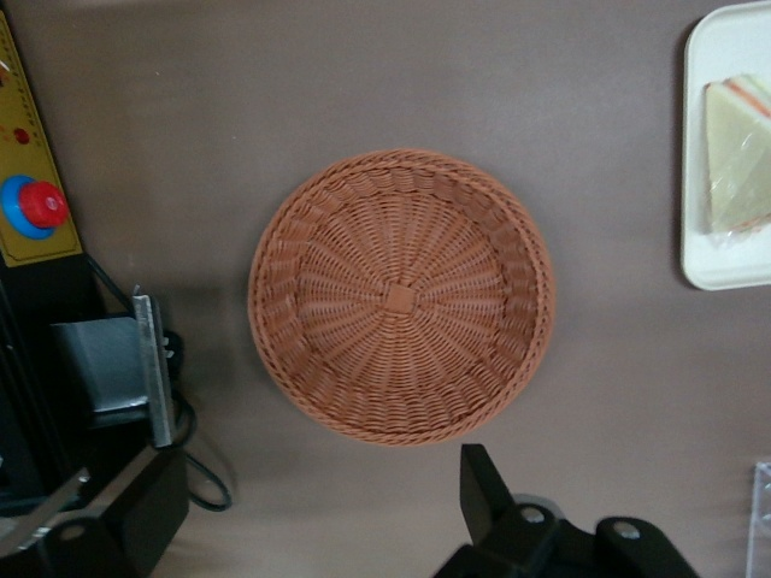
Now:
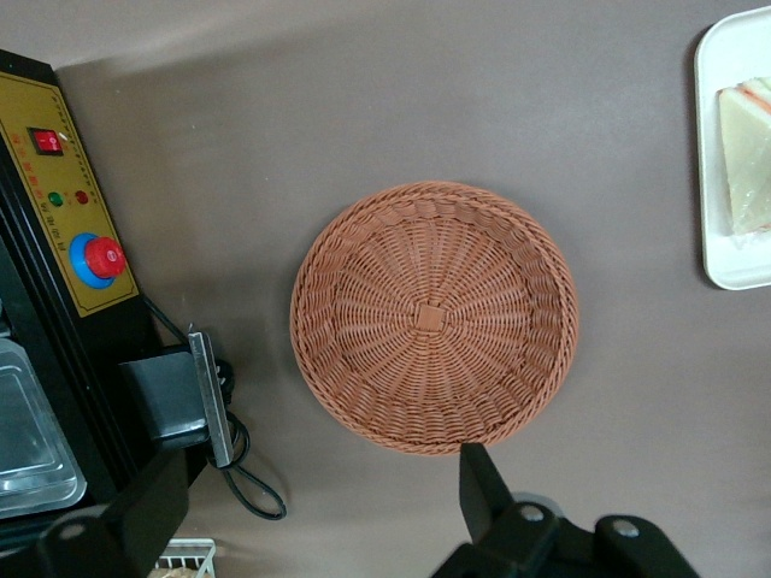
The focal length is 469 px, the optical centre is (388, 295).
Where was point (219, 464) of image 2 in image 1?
[158, 444]
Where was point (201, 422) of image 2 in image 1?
[143, 398]
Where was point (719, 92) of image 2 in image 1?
[707, 85]
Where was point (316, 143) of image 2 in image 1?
[290, 103]
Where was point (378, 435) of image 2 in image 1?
[336, 421]
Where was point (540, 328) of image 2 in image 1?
[513, 316]
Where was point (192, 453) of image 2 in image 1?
[129, 433]
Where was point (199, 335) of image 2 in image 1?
[146, 298]
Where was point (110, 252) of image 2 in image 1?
[50, 199]
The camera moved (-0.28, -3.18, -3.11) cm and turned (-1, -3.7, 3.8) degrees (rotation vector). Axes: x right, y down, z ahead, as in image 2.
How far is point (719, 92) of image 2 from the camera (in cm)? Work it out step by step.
Same point in image 1: (707, 85)
Lens distortion: small
Corrected for the turn = (707, 85) rotated by (1, 3.7, -3.8) degrees = (740, 42)
Disparity in y = 42 - 92 = -50 px
Pixels from centre = 42 - 295 = -253 px
Depth = (focal length * move down - pixels from centre * move ahead) / disparity = (469 * (-3.18) - (-253) * (-3.11)) / (-50) = (-1491.42 - 786.83) / (-50) = -2278.25 / (-50) = 45.6 cm
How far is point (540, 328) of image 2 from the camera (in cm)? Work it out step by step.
Same point in image 1: (513, 316)
Lens distortion: small
Corrected for the turn = (513, 316) rotated by (1, 3.7, -3.8) degrees = (547, 299)
Disparity in y = 299 - 328 = -29 px
Pixels from centre = 299 - 295 = 4 px
Depth = (focal length * move down - pixels from centre * move ahead) / disparity = (469 * (-3.18) - 4 * (-3.11)) / (-29) = (-1491.42 - (-12.44)) / (-29) = -1478.98 / (-29) = 51.0 cm
